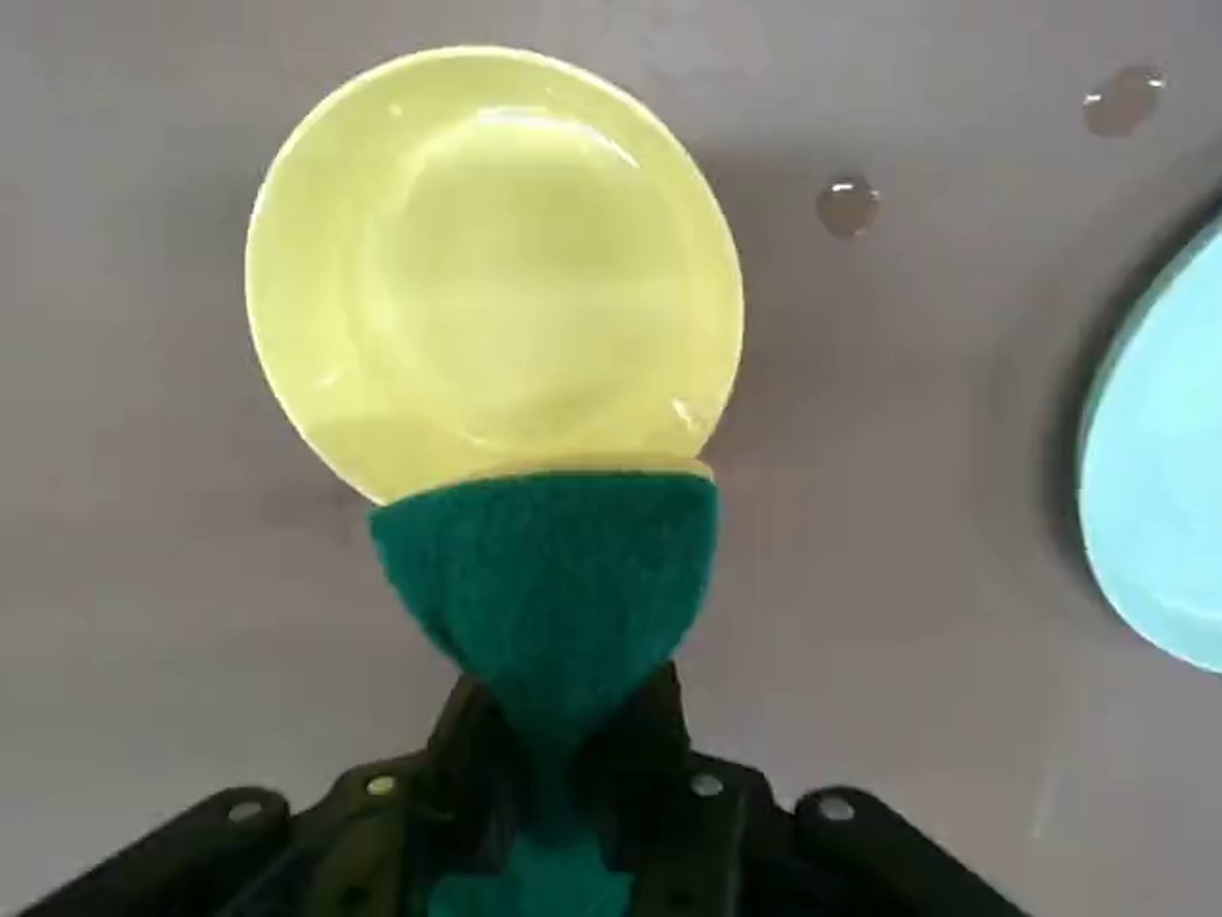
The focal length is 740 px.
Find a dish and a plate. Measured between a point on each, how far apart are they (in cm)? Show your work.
Dish: pixel (493, 258), depth ≈ 20.7 cm
Plate: pixel (1163, 480), depth ≈ 23.4 cm
Offset across the image ≈ 21.9 cm
Depth offset = 23.4 - 20.7 = 2.7 cm
Distance = √(offset across the image² + depth offset²) = √(21.9² + 2.7²) = 22.1 cm
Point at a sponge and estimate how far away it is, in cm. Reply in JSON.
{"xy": [548, 595], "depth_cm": 12.7}
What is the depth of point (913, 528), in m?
0.249
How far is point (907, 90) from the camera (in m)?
0.194
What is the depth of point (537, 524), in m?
0.129
